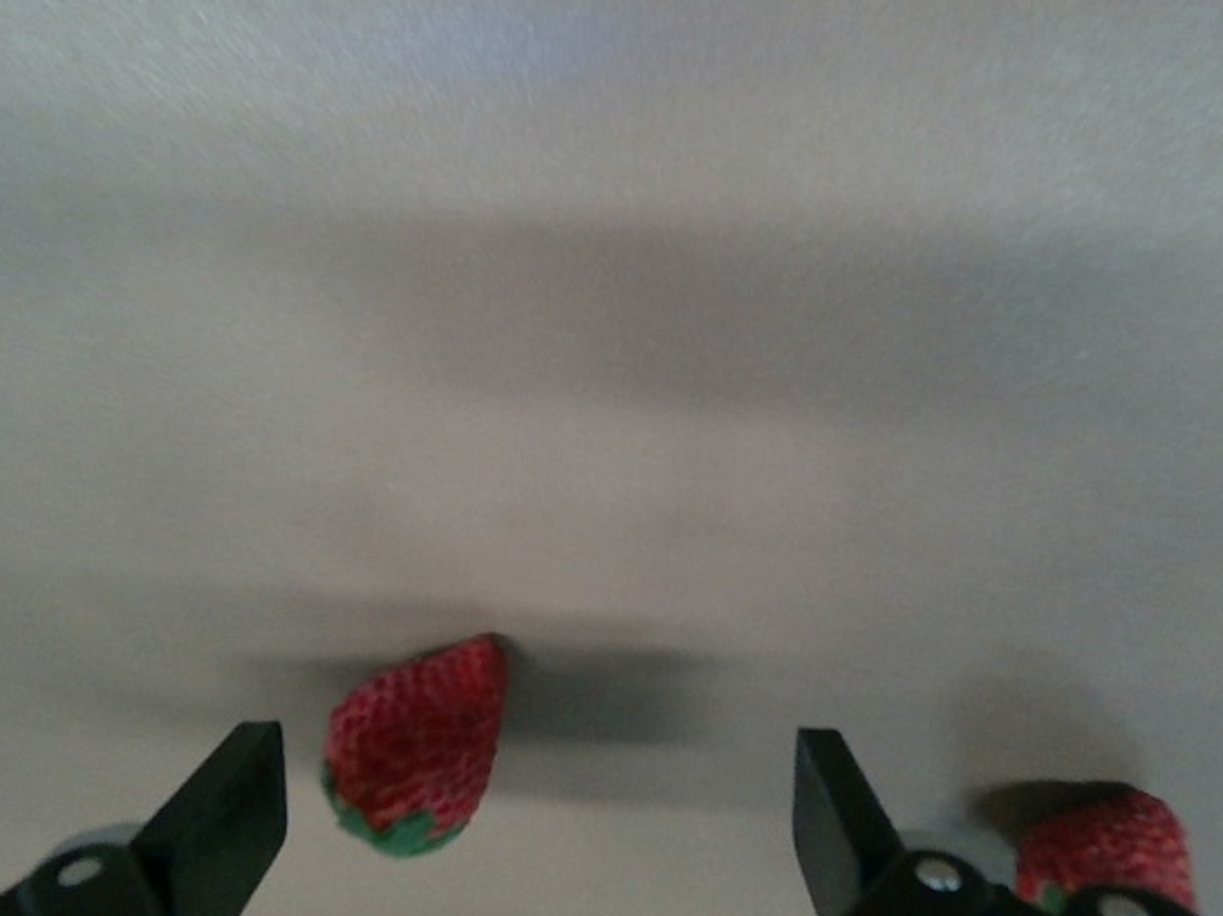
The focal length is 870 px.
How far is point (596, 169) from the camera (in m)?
0.137
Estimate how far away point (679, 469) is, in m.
0.153
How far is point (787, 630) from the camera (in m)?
0.163
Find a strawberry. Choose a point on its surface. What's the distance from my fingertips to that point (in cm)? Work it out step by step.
Where the fingertips would meet: pixel (548, 746), depth ≈ 16.4 cm
Strawberry: pixel (413, 735), depth ≈ 14.5 cm
Ahead = object depth - fingertip depth = 14.5 - 16.4 = -1.9 cm
Right of the fingertips ≈ -2.1 cm
Down from the fingertips ≈ -0.9 cm
Distance = √(ahead² + right² + down²) = √((-1.9)² + (-2.1)² + (-0.9)²) = 3.0 cm
